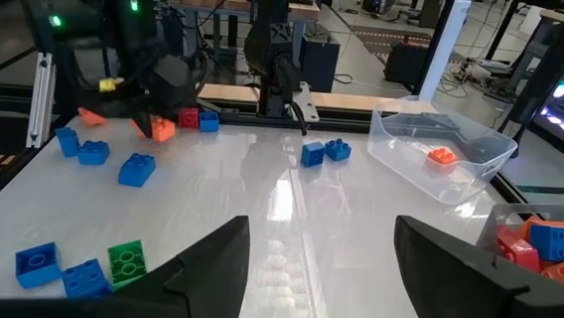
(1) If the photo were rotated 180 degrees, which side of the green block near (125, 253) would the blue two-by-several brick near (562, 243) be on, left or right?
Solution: Left.
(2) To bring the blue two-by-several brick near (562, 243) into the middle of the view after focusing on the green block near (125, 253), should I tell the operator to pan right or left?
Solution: Right.
